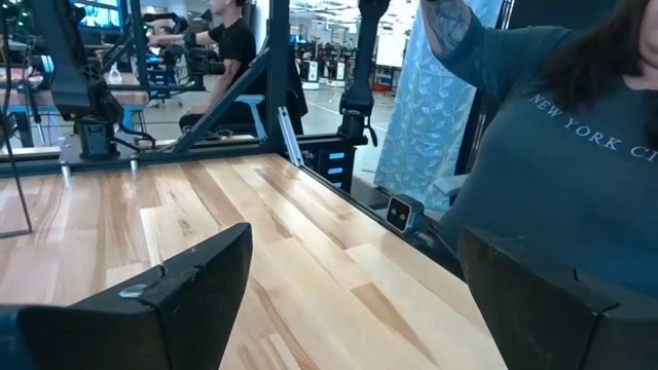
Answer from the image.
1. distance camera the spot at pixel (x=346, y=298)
I'd estimate 36.9 cm.
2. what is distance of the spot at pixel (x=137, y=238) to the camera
It's 43.7 cm away.
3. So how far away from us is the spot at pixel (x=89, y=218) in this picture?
That's 47.4 cm.
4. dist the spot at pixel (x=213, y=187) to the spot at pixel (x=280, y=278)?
Just about 29.0 cm.
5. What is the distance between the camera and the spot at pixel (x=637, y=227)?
Around 35.4 cm.
